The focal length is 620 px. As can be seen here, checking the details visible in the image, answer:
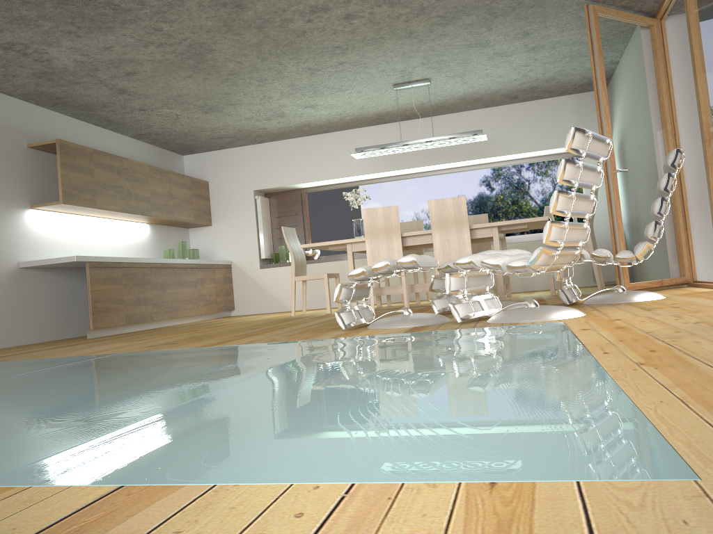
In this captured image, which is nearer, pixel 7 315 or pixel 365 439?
pixel 365 439

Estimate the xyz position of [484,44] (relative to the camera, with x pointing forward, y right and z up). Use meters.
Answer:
(5.86, 1.21, 1.94)

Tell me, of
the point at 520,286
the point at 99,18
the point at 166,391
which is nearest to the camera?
the point at 166,391

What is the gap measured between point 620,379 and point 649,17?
5.09 metres

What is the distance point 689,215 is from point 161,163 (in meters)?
6.57

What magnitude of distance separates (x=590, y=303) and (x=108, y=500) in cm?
391

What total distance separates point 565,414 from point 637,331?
56.2 inches

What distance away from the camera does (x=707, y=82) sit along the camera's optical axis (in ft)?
14.6

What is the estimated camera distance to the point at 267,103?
707 cm

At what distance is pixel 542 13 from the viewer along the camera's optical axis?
528 cm

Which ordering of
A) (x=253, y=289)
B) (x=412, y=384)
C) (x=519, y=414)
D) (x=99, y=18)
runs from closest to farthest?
(x=519, y=414)
(x=412, y=384)
(x=99, y=18)
(x=253, y=289)

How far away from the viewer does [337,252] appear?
9035mm

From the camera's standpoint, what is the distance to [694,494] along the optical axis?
718mm

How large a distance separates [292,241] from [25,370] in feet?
13.4

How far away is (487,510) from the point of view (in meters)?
0.73

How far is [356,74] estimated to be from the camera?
6.37m

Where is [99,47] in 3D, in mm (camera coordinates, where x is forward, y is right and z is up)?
(5150, -2141, 1678)

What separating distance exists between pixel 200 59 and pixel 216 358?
3.61 meters

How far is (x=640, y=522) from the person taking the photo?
65 centimetres

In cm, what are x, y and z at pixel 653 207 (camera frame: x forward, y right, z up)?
(404, 195, 27)

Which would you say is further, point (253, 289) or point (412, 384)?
point (253, 289)

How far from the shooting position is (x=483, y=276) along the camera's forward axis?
382cm
